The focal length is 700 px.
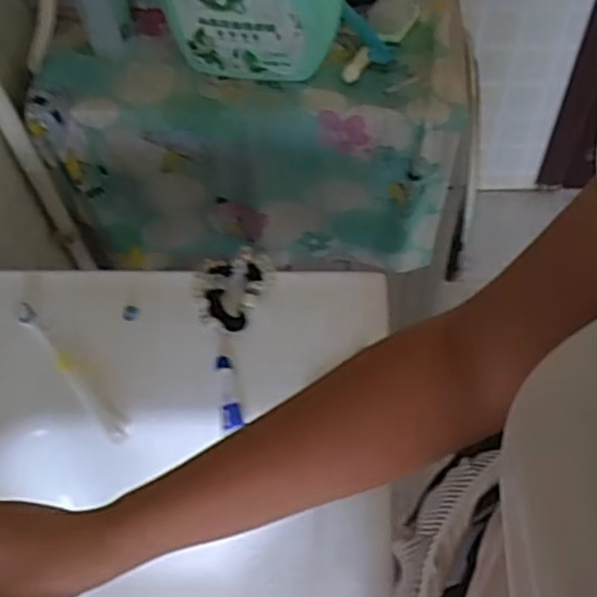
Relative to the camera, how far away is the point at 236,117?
0.886 meters

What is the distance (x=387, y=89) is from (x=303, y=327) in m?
0.375

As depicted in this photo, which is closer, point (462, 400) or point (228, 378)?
point (462, 400)

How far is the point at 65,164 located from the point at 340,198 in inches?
14.73

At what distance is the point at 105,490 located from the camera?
61.3 centimetres

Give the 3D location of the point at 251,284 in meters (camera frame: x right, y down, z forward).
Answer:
(-0.045, -0.014, 0.690)

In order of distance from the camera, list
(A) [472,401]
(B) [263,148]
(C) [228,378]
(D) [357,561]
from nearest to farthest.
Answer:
(A) [472,401], (D) [357,561], (C) [228,378], (B) [263,148]

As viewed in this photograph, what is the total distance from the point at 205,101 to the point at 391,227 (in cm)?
32.4

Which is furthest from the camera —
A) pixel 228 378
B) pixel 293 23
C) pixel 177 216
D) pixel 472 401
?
pixel 177 216

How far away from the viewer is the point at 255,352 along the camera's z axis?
2.177 feet

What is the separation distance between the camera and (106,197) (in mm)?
997

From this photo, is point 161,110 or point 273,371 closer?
point 273,371

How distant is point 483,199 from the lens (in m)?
1.821

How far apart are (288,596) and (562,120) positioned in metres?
1.410

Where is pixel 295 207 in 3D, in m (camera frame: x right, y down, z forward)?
(-0.003, -0.133, 1.010)

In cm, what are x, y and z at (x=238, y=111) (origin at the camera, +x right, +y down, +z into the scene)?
(-7.5, -23.7, 88.5)

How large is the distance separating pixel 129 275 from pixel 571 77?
1.240 m

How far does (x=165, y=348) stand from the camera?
0.677 meters

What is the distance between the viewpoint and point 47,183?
0.973 metres

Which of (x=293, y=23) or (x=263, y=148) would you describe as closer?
(x=293, y=23)

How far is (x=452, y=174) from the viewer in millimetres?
941

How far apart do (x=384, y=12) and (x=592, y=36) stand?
2.453 ft

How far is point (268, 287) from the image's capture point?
693 mm
